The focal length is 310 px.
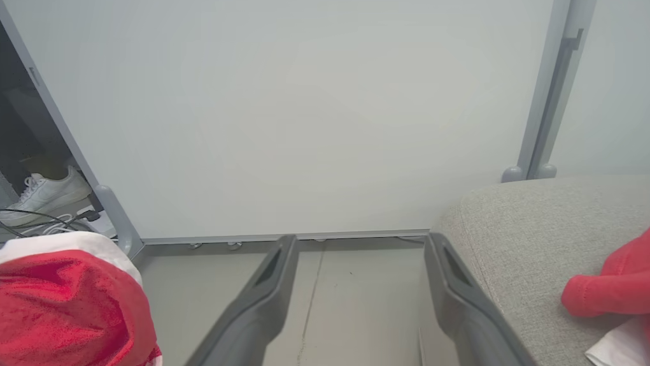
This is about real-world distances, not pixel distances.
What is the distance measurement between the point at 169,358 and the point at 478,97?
0.811 m

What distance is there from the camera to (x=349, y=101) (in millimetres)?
638

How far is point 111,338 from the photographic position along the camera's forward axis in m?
0.255

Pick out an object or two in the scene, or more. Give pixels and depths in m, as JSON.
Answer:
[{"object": "pale panel wall", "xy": [300, 87], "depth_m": 0.636}, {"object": "white shoe", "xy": [45, 196], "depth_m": 1.253}]

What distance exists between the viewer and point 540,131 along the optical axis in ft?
2.057

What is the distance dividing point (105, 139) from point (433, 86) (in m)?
0.704

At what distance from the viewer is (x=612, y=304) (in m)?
0.176

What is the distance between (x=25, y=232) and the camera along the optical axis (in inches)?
44.08

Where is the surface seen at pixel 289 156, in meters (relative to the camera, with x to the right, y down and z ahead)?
(-0.077, -0.056, 0.711)

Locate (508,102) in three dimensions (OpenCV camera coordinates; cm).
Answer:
(36.6, -16.1, 60.5)

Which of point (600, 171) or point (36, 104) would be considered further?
point (36, 104)

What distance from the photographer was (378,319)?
645 mm

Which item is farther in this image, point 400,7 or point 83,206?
point 83,206

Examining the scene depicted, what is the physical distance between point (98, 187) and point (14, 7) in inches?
14.76

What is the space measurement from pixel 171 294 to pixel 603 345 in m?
0.856

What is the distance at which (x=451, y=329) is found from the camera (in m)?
0.078

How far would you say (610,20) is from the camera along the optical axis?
51.6cm

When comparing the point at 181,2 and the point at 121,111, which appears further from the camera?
the point at 121,111
